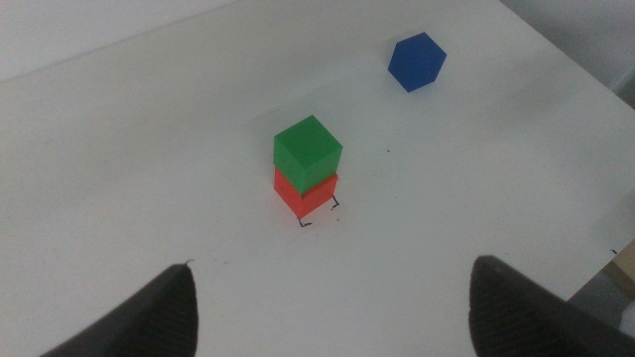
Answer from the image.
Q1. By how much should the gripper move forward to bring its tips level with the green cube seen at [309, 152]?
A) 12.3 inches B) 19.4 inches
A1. A) 12.3 inches

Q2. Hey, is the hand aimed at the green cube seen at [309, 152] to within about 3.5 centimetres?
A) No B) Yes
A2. A) No

